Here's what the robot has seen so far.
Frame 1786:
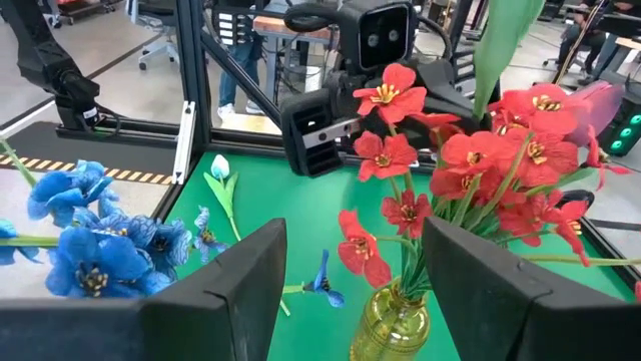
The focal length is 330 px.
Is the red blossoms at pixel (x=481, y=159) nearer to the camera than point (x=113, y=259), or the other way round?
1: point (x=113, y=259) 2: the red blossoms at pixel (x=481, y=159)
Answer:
1
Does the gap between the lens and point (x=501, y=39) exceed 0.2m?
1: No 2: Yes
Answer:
1
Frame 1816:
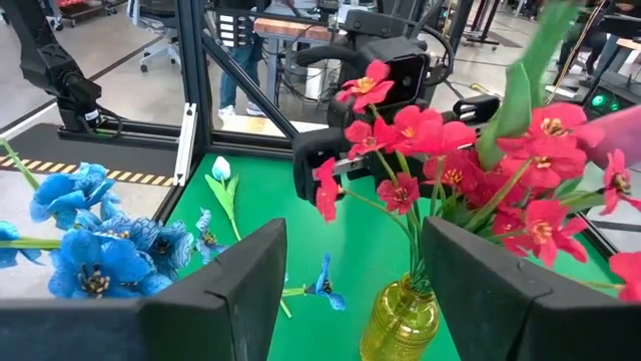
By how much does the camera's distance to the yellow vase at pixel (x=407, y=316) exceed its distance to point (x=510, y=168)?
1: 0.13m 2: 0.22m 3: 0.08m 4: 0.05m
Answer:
1
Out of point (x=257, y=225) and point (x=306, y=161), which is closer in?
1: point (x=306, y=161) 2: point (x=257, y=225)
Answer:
1
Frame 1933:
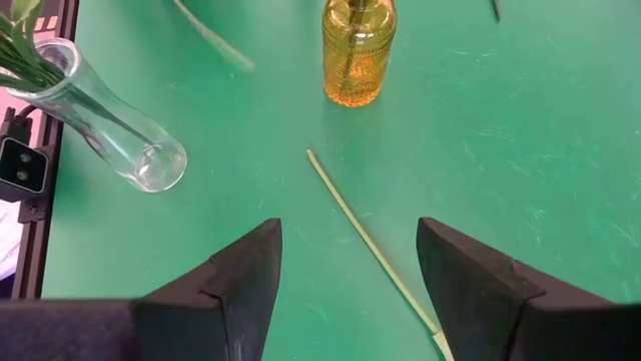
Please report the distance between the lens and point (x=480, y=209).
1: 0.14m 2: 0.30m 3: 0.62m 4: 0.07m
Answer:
2
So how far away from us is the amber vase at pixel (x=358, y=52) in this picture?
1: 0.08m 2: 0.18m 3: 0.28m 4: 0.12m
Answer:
3
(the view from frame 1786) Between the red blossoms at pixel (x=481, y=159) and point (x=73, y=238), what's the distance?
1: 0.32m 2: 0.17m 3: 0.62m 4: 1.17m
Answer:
2
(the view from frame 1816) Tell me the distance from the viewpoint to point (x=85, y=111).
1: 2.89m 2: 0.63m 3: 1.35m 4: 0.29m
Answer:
2
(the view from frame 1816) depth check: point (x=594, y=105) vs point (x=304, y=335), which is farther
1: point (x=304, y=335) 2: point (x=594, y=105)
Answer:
2
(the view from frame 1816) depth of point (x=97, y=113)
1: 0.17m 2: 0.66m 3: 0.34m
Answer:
2
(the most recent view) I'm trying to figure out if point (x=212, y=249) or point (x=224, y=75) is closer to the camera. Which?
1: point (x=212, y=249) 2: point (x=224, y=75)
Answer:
1
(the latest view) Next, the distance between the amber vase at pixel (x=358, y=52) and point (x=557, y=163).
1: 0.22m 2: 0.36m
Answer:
1
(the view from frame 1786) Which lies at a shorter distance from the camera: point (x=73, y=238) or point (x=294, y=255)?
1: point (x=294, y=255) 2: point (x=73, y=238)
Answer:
2
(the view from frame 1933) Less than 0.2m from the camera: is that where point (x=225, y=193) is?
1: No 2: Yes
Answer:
1
